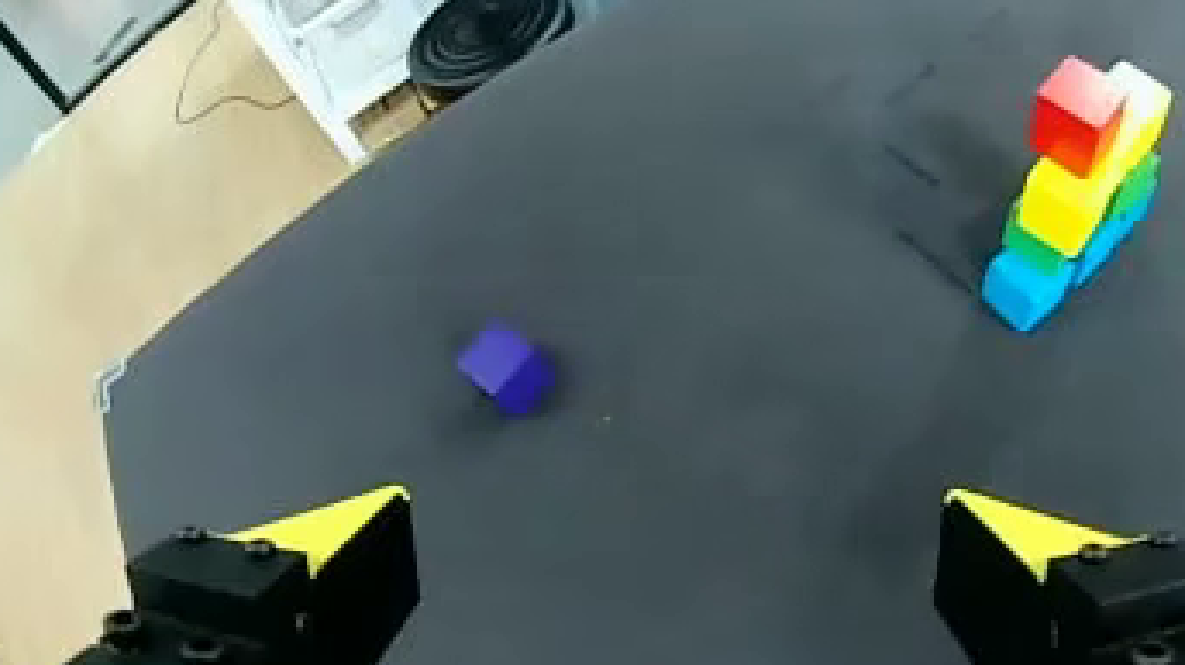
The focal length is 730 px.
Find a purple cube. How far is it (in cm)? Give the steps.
Pixel: (501, 370)
Edges: (476, 339), (546, 400)
Size in the image = √((546 − 476)² + (400 − 339)²) = 93 px
True size ≈ 4.5 cm
Depth = focal length × true size ÷ size in the image = 730 × 4.5 ÷ 93 = 35.3 cm
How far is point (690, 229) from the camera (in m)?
0.390
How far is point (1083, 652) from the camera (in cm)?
6.2
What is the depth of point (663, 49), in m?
0.478
